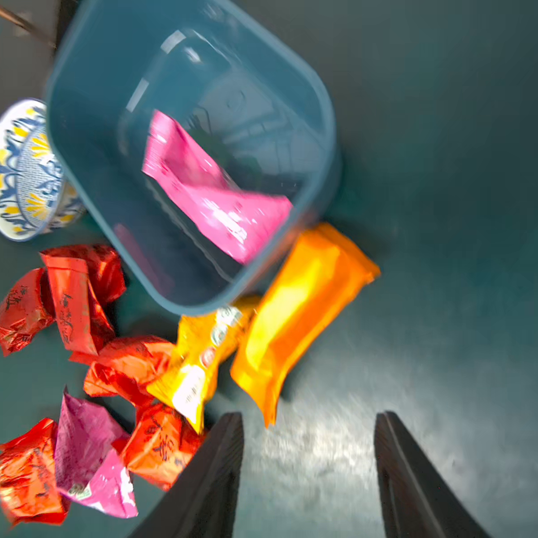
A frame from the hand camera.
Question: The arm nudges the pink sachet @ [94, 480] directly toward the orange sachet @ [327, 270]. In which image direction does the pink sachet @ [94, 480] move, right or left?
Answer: right

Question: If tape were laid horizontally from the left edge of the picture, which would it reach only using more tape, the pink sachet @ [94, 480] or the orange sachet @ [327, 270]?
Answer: the orange sachet

